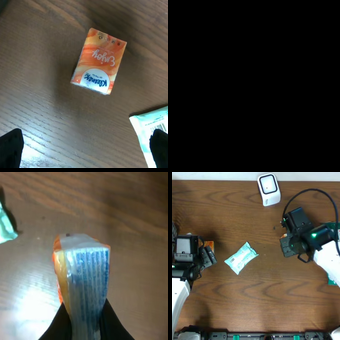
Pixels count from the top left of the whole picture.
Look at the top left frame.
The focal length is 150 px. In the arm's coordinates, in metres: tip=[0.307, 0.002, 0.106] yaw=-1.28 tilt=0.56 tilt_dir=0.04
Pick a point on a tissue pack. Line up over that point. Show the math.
Tissue pack: at (99, 61)
Where the gripper would land: (71, 115)
Offset right in the picture ≈ 0.032 m
Offset up in the picture ≈ 0.070 m
Picture right, in the arm's axes = (cos(yaw), sin(yaw)) = (cos(-1.28), sin(-1.28)) = (0.287, -0.958)
Picture up, in the arm's axes = (-sin(yaw), cos(yaw)) = (0.958, 0.287)
Move = offset right × picture right + offset up × picture up = 0.032 × (0.287, -0.958) + 0.070 × (0.958, 0.287) = (0.076, -0.011) m
Target = tip + move = (0.307, 0.002) + (0.076, -0.011) = (0.383, -0.009) m
Length of the move = √(0.076² + (-0.011)²) = 0.077 m
Lined up to begin with (within 0.02 m)? 0.077 ≥ 0.02, so no
